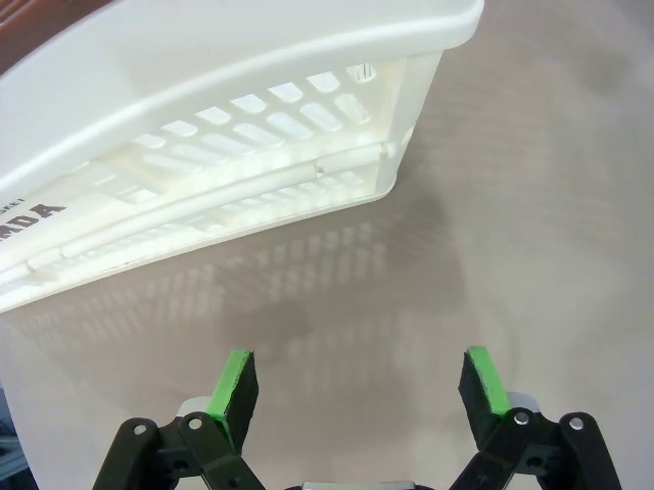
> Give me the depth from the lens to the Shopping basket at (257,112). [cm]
Its depth is about 10.2 centimeters.
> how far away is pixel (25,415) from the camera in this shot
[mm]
Around 235 millimeters.
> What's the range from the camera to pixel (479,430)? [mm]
About 101 millimeters from the camera.
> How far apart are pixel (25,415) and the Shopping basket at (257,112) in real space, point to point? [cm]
Best guess: 34.8 centimeters.
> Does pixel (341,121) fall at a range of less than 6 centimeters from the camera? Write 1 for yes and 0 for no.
0
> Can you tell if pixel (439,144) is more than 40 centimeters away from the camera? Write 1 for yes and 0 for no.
0
